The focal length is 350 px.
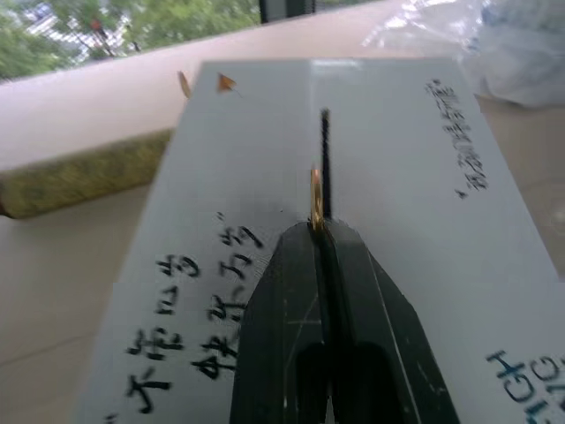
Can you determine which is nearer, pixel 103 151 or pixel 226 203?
pixel 226 203

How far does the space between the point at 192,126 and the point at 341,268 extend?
0.305ft

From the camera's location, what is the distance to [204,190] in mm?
118

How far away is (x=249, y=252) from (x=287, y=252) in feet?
0.088

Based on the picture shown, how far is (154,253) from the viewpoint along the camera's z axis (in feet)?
0.343

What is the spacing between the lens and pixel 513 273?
0.334 feet

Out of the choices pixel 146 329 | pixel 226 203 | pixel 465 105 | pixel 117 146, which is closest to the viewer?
pixel 146 329

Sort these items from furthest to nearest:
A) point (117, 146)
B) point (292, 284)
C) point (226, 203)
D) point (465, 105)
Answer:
1. point (117, 146)
2. point (465, 105)
3. point (226, 203)
4. point (292, 284)

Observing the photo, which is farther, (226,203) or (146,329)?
(226,203)

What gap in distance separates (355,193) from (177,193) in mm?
59

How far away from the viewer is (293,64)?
15.8cm

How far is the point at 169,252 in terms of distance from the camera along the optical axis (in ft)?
0.342

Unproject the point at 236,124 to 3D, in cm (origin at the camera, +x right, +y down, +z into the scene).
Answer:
(-1.8, -3.4, 13.5)

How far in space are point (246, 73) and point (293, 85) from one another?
2.3 cm

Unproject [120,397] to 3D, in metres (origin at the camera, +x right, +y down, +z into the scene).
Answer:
(-0.038, 0.043, 0.082)

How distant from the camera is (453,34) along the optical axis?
343 mm

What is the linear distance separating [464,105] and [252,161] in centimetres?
9.0

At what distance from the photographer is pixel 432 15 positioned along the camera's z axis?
1.239ft

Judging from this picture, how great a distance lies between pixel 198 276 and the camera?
0.324 ft

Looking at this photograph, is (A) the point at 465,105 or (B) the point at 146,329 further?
(A) the point at 465,105

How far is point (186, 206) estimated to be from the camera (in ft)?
0.376

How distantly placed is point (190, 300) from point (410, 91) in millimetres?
117

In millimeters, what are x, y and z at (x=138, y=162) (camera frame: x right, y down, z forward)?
(-117, -40, 282)
